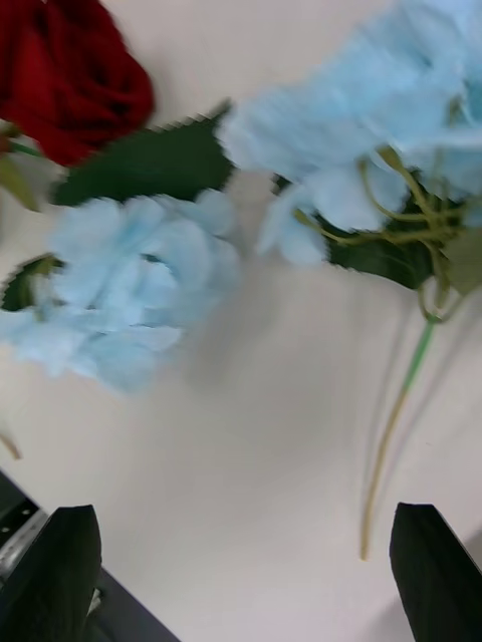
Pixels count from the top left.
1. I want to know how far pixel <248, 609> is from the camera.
Seen from the camera, pixel <248, 609> lies at a depth of 30.0 centimeters.
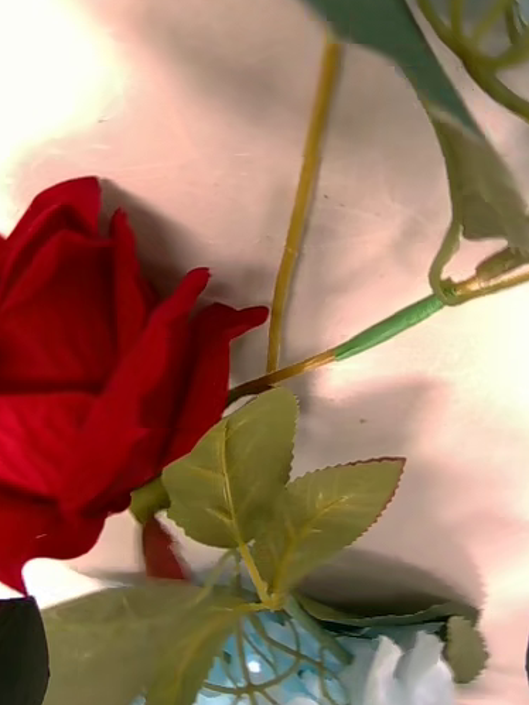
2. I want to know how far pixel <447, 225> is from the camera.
Seen from the camera, pixel <447, 225> lies at a depth of 12.6 centimeters.
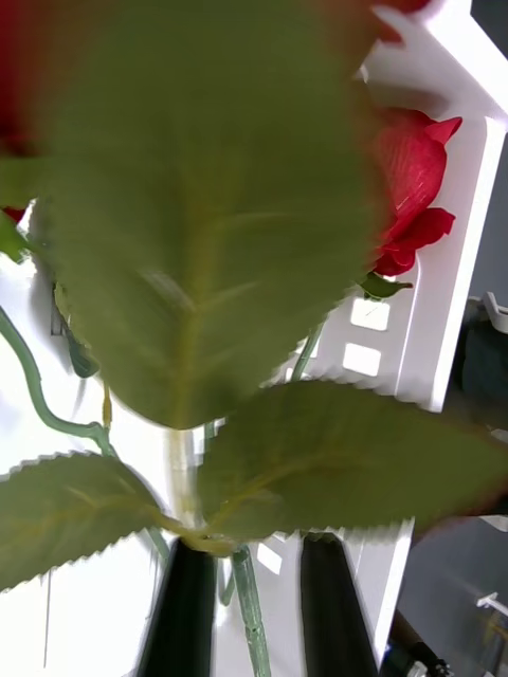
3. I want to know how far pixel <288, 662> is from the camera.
Seen from the camera, pixel <288, 662> lies at a depth of 25.1 centimeters.
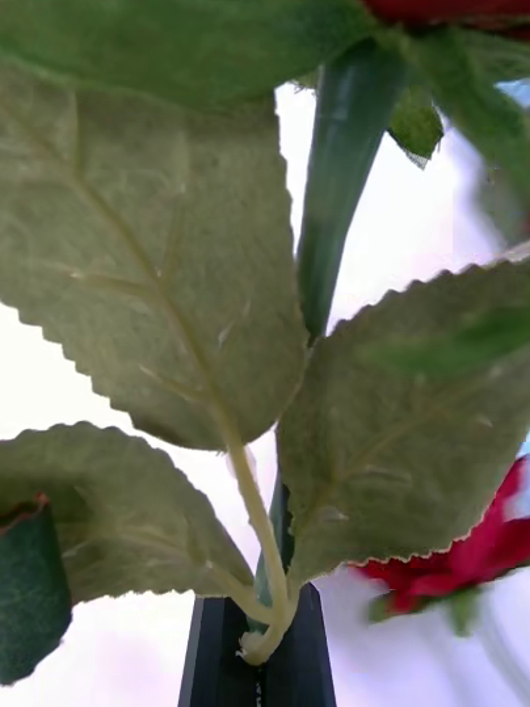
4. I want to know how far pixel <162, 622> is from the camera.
Seen from the camera, pixel <162, 622> lies at a depth of 22.7 centimeters.
